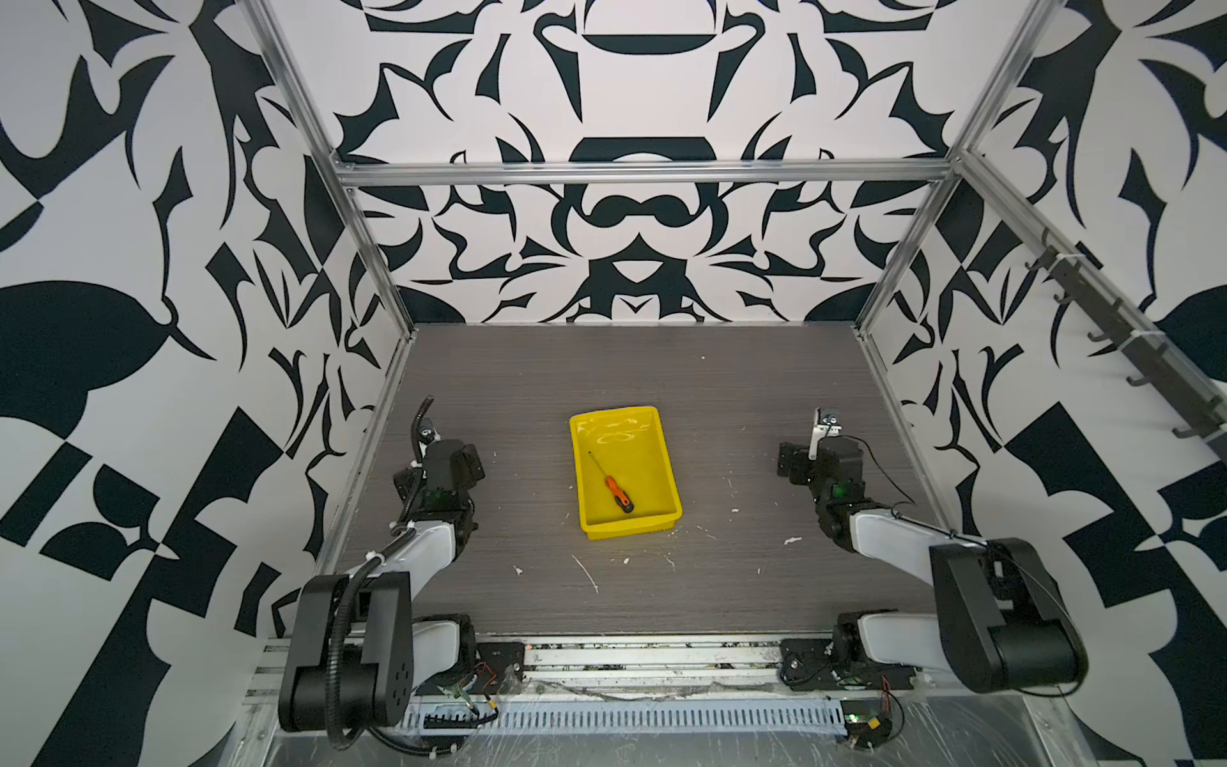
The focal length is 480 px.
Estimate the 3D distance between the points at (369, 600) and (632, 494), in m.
0.55
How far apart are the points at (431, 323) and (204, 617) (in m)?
0.78
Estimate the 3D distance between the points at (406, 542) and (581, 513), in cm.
33.9
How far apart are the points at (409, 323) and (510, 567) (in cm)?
71.8
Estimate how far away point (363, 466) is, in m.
1.05
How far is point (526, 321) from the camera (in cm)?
127.3
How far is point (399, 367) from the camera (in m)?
1.22
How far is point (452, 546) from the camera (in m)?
0.63
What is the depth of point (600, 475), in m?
0.97
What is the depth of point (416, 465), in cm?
69.3
